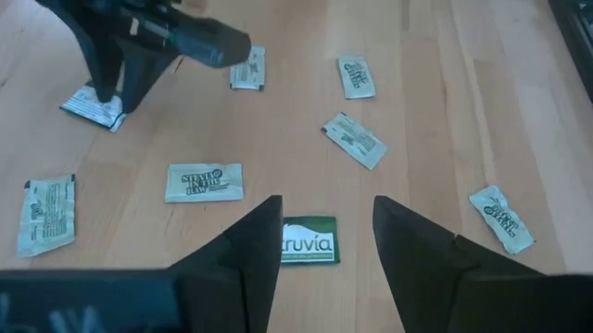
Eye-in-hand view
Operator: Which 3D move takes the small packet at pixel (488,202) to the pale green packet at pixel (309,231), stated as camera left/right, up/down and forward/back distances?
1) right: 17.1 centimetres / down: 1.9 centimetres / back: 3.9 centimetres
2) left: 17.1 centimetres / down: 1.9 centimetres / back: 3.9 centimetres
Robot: 2) left: 17.1 centimetres / down: 1.9 centimetres / back: 3.9 centimetres
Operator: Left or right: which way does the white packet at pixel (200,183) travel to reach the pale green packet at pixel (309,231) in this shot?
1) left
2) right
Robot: 2) right
